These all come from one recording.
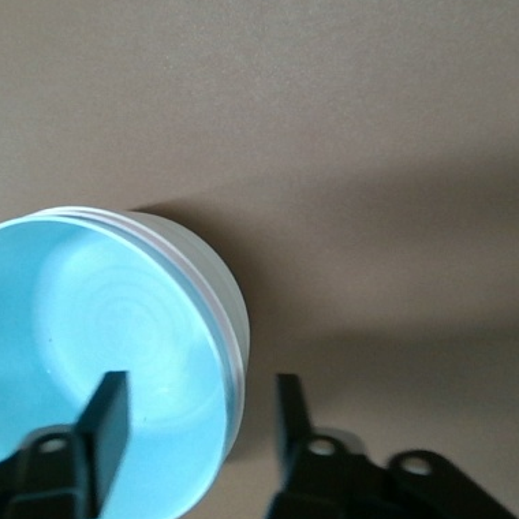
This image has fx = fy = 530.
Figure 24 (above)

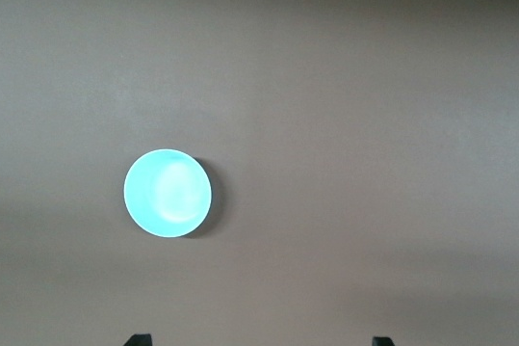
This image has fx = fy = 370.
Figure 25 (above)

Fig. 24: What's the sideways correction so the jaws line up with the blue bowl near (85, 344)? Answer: left: 5.6 centimetres
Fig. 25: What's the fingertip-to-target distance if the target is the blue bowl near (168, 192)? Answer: around 41.8 centimetres
